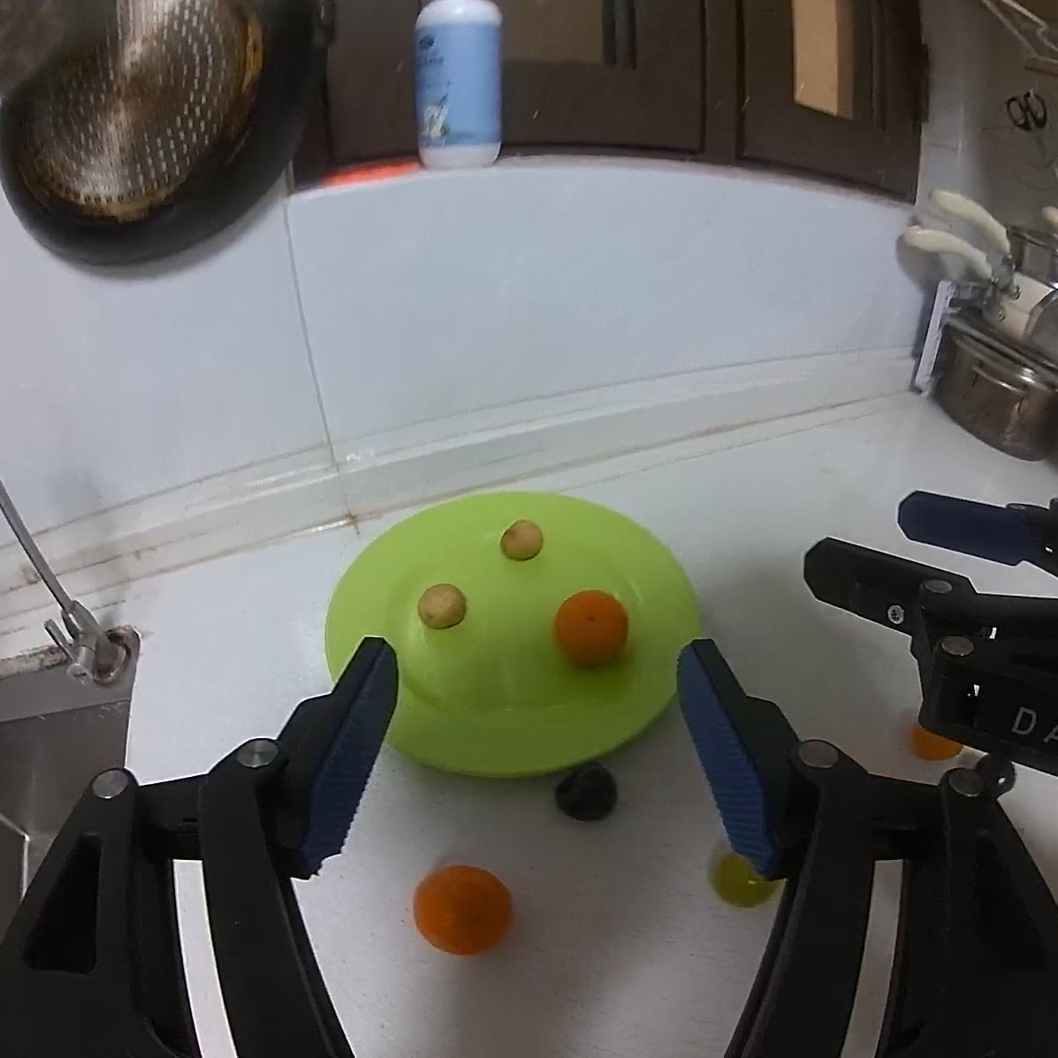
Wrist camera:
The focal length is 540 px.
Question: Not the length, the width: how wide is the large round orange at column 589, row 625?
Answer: 4.0 cm

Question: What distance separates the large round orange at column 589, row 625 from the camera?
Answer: 27.7 cm

